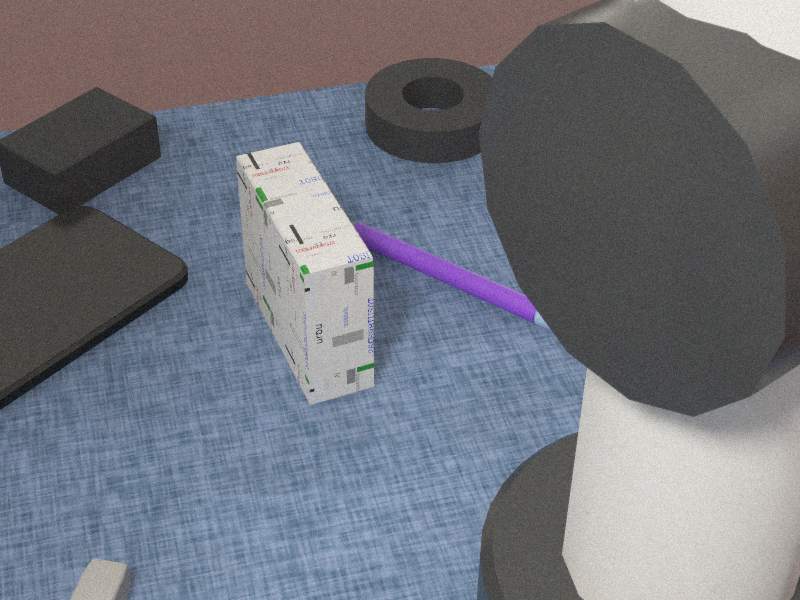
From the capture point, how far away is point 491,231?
2.121 feet

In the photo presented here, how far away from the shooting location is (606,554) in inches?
16.58

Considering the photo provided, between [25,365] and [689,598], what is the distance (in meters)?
0.290

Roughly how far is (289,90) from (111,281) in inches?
54.54

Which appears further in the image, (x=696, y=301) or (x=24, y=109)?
(x=24, y=109)

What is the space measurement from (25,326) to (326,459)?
146mm

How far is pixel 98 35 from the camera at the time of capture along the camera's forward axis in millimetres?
2070

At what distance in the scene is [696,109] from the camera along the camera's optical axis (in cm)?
28.9

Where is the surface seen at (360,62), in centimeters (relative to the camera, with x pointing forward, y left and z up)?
(201.7, 5.8, 34.9)

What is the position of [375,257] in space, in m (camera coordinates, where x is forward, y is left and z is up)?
(0.631, 0.011, 0.020)

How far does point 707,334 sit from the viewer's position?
315mm

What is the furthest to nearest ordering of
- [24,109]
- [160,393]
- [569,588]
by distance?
[24,109]
[160,393]
[569,588]

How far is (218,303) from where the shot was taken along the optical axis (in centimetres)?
60.6

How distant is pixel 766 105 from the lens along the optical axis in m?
0.288

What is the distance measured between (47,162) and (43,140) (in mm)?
19

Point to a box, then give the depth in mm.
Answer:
(79, 150), 649 mm

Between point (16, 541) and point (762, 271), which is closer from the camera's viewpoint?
point (762, 271)

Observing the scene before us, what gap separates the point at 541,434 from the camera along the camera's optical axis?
21.53 inches
